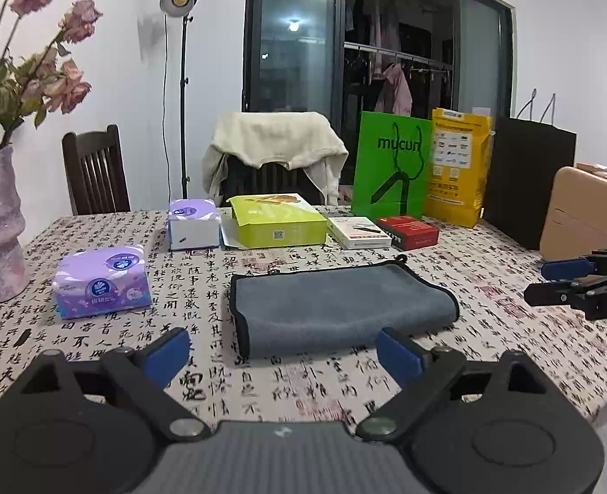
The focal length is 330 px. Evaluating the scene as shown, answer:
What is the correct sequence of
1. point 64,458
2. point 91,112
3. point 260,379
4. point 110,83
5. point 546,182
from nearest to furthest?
point 64,458, point 260,379, point 546,182, point 91,112, point 110,83

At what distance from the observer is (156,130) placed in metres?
1.66

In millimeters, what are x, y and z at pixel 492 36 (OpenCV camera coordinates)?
(1737, -1885, 2152)

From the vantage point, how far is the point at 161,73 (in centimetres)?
156.0

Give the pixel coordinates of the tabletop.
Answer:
(88, 353)

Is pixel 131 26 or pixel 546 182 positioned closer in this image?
pixel 546 182

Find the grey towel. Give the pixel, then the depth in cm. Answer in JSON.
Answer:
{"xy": [343, 304], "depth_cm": 41.9}

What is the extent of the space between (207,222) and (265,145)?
101.9cm

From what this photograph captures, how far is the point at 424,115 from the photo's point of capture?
3.14 meters

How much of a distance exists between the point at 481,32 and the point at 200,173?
2647 mm

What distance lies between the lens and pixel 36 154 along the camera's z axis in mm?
599

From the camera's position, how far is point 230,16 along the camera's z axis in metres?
1.66

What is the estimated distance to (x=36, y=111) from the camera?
12.91 inches

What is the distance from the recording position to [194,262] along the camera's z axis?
0.55 metres

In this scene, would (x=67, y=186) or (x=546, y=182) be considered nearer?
(x=546, y=182)

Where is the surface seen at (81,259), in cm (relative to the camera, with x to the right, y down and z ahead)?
(-30.8, 1.6, 38.2)

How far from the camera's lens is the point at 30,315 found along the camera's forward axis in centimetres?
35.0

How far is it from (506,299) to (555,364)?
17.3 cm

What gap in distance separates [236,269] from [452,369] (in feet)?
1.58
